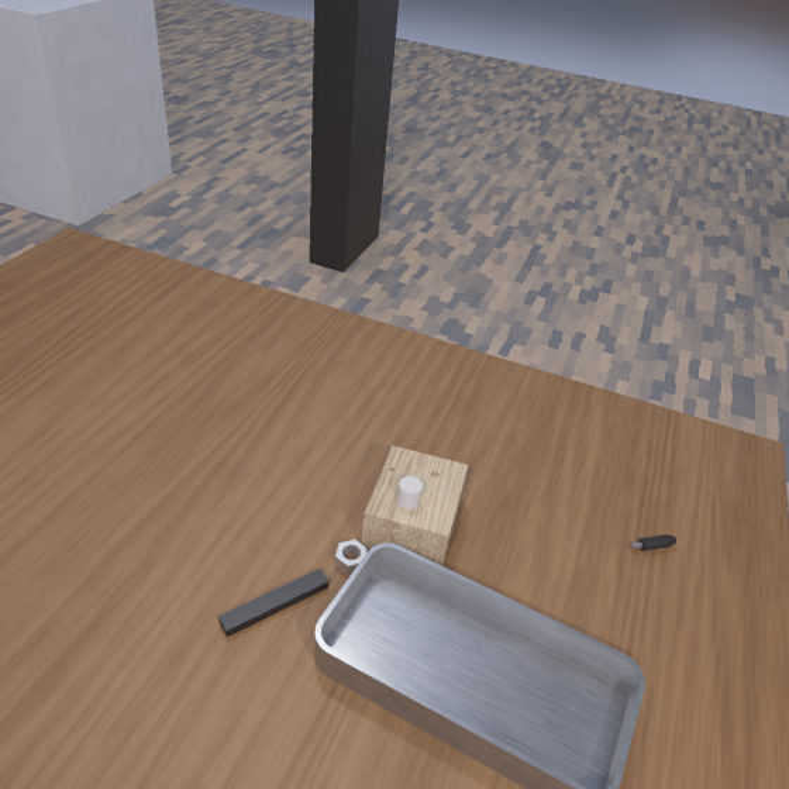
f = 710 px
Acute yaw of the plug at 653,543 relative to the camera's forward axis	71°
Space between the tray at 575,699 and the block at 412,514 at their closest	1.4 cm
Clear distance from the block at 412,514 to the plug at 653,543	16.6 cm
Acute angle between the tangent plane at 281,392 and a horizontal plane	0°
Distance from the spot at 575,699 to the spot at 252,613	26.4 cm
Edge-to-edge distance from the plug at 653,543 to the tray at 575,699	13.7 cm
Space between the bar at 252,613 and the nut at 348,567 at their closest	1.7 cm
